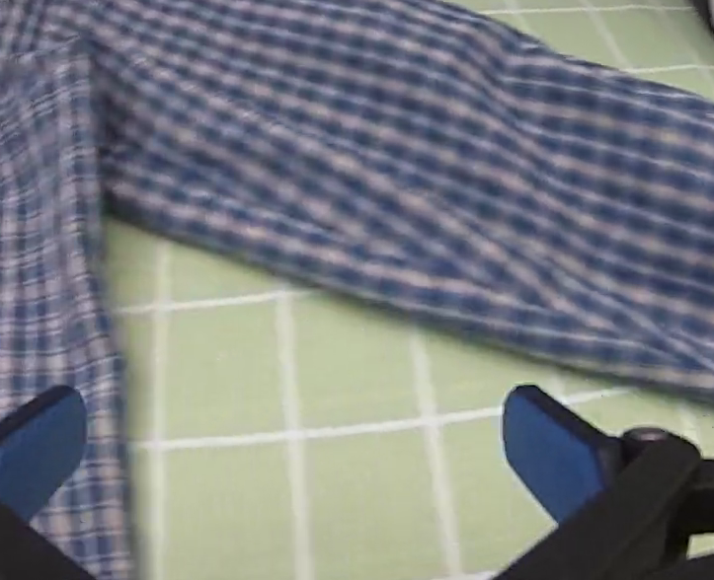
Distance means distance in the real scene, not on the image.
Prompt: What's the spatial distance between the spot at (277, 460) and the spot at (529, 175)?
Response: 11.9 cm

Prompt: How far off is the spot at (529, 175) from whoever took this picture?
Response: 23.2 cm

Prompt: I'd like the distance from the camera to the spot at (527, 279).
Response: 21.2 cm

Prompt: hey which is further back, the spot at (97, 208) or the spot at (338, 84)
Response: the spot at (338, 84)

